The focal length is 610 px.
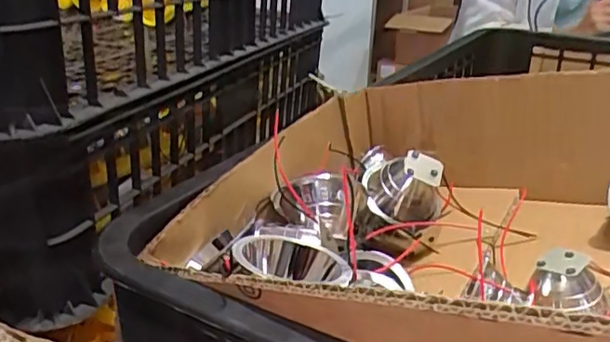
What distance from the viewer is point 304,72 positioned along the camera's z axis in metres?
0.77

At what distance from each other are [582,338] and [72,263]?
343mm

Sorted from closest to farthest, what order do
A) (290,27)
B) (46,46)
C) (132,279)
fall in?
(132,279)
(46,46)
(290,27)

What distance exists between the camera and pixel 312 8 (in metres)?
0.76

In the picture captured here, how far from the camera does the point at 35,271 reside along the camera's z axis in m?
0.39

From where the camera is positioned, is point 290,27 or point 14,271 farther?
point 290,27

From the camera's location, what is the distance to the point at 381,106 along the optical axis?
420 mm

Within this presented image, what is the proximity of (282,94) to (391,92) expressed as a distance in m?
0.34

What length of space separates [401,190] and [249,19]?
1.059ft

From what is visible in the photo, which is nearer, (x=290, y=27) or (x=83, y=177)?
(x=83, y=177)

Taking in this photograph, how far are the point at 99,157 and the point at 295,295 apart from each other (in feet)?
0.92

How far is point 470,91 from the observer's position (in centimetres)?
38.4

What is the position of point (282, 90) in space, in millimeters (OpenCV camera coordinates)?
(-27, -95, 719)

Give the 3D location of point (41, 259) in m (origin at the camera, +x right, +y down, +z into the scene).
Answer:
(-0.169, 0.057, 0.391)

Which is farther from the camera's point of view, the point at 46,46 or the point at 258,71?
the point at 258,71

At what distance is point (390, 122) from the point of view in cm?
43.7

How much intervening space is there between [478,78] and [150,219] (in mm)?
205

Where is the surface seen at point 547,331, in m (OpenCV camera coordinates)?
(0.059, 0.039, 0.149)

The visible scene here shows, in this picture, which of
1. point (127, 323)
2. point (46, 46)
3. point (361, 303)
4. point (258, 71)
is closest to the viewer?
point (361, 303)

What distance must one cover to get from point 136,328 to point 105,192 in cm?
21.1

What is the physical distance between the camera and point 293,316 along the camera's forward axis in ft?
0.66

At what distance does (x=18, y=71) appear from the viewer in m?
0.34

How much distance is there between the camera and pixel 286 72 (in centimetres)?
70.2
